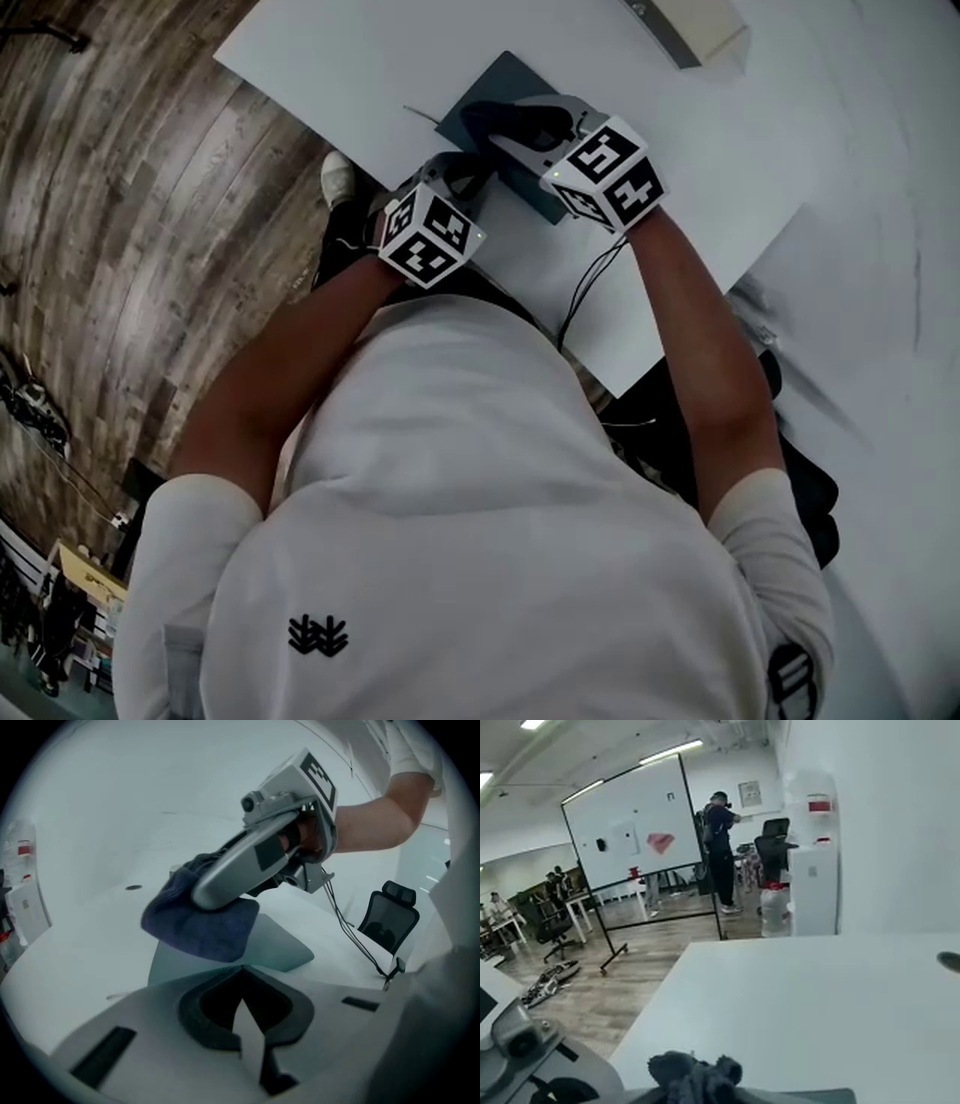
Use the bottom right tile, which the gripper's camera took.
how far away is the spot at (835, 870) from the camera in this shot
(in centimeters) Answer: around 135.1 centimeters
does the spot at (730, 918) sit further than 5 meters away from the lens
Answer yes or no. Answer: no
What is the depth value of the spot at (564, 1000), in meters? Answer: around 1.675 meters
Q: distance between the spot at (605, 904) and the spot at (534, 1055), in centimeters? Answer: around 520.9 centimeters
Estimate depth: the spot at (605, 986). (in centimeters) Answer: around 179.3 centimeters
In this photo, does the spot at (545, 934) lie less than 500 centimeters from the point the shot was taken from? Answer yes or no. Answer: yes
